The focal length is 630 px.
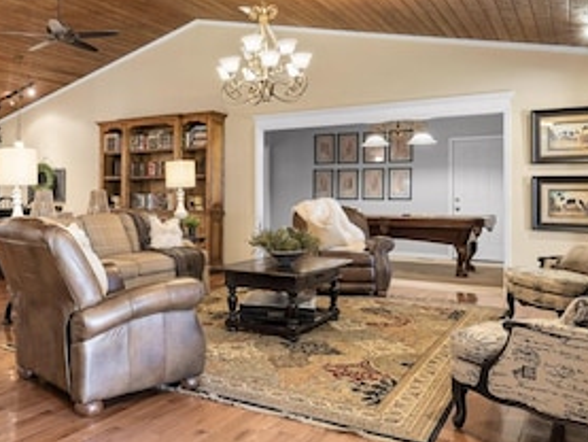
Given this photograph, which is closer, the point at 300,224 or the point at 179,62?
the point at 300,224

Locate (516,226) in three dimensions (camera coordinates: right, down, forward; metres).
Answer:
(2.24, 0.05, 7.43)

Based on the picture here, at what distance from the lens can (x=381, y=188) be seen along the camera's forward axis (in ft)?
37.4

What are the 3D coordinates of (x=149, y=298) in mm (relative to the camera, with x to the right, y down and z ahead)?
(-769, 412, 3254)

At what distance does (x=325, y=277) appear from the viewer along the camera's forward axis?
5.02m

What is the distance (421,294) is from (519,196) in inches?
57.0

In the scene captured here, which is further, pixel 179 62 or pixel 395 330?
pixel 179 62

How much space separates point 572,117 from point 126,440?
589cm

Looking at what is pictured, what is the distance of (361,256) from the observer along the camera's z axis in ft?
21.8

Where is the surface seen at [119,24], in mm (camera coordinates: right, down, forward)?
(-2227, -2524, 7716)

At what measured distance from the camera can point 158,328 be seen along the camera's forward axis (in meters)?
3.31

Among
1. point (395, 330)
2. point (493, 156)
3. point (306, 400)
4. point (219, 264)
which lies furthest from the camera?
point (493, 156)

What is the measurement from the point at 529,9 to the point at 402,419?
3677mm

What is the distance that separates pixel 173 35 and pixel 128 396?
6464 mm

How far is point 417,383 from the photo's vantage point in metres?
3.87

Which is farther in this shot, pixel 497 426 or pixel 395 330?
pixel 395 330

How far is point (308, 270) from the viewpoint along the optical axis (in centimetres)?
487

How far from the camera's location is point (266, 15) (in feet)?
17.5

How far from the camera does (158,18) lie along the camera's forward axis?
7.88 metres

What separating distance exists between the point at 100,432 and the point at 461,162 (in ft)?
30.0

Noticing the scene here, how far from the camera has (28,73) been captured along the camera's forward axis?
8420mm

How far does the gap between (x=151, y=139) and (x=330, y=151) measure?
379 centimetres

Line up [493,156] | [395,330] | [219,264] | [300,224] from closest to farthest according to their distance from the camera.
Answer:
[395,330]
[300,224]
[219,264]
[493,156]
